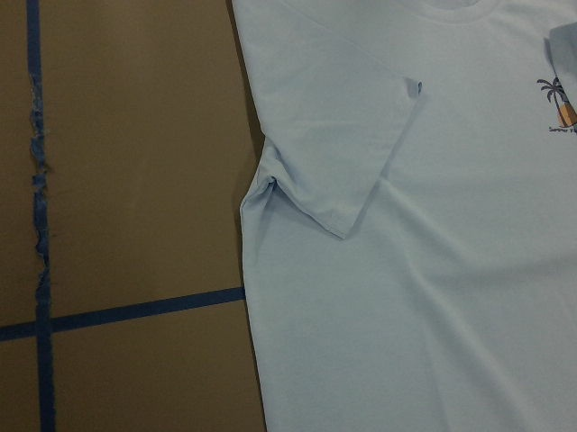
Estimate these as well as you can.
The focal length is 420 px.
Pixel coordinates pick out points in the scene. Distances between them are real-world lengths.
point [296, 65] to point [94, 240] dist ... 24cm.
extra depth of point [466, 190] over point [181, 232] ... 6cm.
depth excess of point [296, 65] over point [40, 183] ... 8cm.
line length point [430, 392] to point [422, 315] ... 6cm.
point [422, 315] range from camera ... 34cm.
point [430, 392] observed depth ... 33cm.
